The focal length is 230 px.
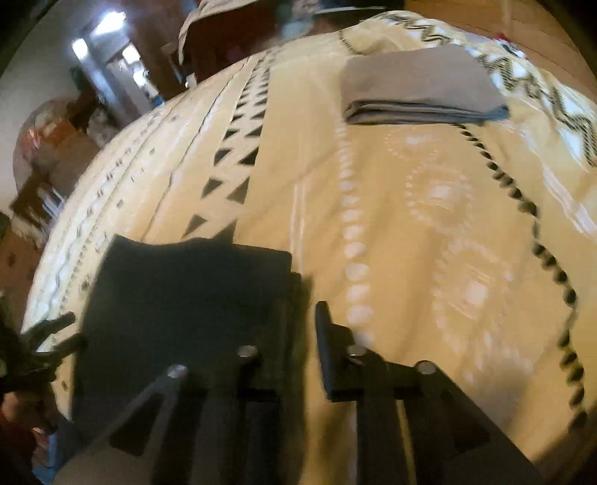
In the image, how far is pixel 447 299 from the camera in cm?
12.8

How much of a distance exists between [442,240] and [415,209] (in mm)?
37

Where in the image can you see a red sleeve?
(14, 440)

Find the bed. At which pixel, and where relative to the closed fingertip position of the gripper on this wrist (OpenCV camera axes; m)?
[305,124], offset (0.009, -0.224, 0.185)

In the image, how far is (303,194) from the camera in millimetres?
227

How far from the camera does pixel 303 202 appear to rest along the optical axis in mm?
221

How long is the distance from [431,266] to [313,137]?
228 mm

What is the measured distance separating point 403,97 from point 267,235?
10.65 inches

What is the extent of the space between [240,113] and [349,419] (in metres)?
0.516

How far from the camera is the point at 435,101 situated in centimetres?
23.3

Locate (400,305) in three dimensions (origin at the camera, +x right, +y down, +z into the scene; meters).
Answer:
(0.068, 0.038, 0.139)

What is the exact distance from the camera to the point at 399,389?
0.061 metres

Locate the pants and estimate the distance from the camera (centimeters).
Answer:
(179, 298), 17.8 centimeters

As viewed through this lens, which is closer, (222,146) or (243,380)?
(243,380)

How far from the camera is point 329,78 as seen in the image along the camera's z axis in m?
0.409

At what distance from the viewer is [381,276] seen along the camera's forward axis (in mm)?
154

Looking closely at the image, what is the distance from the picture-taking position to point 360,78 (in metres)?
0.302

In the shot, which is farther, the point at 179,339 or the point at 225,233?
the point at 225,233

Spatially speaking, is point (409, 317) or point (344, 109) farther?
point (344, 109)

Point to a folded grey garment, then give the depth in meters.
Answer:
(417,86), 0.251 meters

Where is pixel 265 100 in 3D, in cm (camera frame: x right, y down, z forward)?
(-7.1, -31.9, 42.0)
